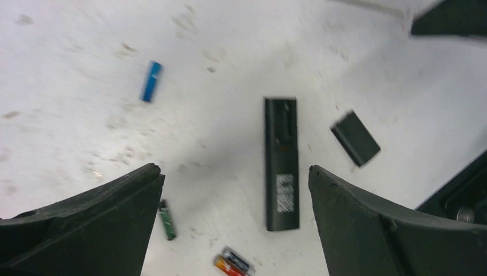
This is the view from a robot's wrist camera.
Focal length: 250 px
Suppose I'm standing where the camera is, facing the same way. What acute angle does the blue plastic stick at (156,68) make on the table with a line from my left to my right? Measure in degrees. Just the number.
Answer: 76
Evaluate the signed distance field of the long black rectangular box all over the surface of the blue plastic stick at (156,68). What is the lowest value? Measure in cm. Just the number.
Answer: 12
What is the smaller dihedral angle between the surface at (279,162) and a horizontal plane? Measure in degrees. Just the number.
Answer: 2
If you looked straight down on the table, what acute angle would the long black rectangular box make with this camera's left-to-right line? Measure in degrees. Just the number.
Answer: 90
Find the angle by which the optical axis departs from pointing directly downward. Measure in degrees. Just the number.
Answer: 12
